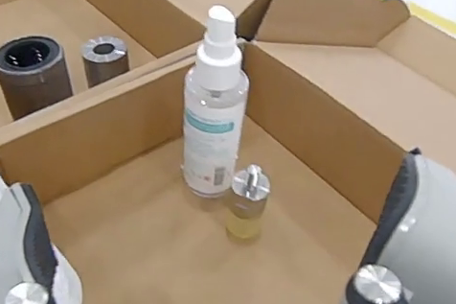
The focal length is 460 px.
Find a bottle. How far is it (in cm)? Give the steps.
Location: (215, 89)
Edge pixels: (183, 100), (246, 102)
Apparent size = √((246 − 183)² + (102 − 100)²) = 63 px
Physical size ≈ 3.9 cm
Depth = focal length × physical size / apparent size = 460 × 3.9 / 63 = 28.5 cm
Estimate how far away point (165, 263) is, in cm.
31.0
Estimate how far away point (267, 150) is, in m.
0.384
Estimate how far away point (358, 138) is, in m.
0.323
